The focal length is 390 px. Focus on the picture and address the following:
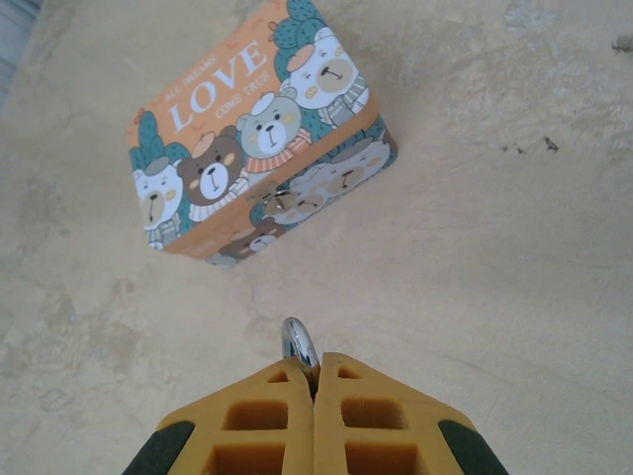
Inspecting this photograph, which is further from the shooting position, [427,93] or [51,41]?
[51,41]

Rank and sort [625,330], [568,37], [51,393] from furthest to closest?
[51,393] → [568,37] → [625,330]

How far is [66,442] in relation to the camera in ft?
1.14

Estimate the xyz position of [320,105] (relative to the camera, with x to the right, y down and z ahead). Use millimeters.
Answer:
(4, -76, 228)

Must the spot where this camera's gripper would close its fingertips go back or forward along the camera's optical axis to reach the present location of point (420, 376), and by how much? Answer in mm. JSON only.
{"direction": "forward", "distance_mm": 138}

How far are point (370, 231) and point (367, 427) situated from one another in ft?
0.67

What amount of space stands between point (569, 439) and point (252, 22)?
318 millimetres

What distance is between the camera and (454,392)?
8.71 inches

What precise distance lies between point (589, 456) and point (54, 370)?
436 millimetres

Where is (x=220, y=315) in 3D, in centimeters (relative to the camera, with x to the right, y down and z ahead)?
(-7.5, 6.4, 31.0)

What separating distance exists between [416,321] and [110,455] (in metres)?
0.28

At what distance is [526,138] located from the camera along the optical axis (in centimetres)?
24.2

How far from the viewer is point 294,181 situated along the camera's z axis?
249 millimetres

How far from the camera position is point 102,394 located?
34.4 centimetres

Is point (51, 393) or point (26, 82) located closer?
point (51, 393)

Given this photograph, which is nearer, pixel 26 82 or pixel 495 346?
pixel 495 346

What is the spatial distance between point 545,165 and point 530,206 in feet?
0.09

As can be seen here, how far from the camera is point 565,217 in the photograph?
0.22 m

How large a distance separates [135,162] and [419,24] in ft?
0.80

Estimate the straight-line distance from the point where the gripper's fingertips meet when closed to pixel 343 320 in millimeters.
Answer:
172

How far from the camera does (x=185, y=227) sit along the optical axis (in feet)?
0.82

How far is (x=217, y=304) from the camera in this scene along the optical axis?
0.31m

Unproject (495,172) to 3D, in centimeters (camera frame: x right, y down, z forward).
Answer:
(11.4, -3.9, 24.5)

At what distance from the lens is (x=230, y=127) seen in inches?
10.15

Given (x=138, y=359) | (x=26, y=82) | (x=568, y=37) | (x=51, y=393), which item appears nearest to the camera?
(x=568, y=37)

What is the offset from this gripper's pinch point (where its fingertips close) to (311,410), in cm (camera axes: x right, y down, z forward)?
(-0.1, -0.3, -2.6)

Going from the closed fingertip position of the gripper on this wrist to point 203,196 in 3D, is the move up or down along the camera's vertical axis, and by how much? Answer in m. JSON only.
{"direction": "up", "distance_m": 0.059}
